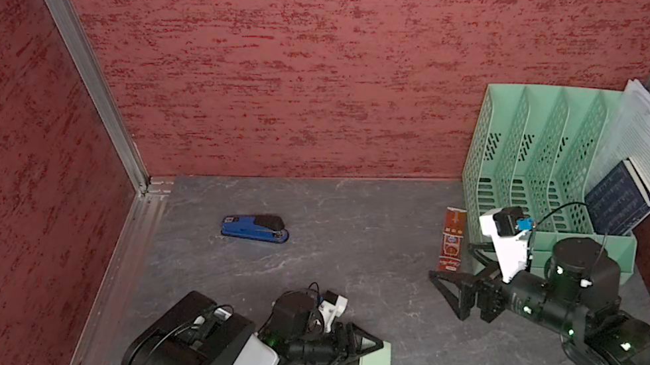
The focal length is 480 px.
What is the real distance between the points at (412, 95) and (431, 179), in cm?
26.1
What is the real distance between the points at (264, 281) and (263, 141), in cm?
35.9
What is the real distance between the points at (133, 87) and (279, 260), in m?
0.499
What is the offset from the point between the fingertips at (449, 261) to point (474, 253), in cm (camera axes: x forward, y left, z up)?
2.1, -4.3, 1.1
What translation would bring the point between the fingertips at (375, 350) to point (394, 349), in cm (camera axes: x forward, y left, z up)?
3.1, -3.9, -0.7
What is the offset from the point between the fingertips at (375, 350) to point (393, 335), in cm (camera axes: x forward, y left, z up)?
5.1, -3.9, 1.6
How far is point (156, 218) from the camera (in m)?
1.174
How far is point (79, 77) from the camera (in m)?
0.998
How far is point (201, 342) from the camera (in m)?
0.584
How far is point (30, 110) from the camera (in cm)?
84.8
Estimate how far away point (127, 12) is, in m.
0.929
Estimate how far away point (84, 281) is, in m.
1.015
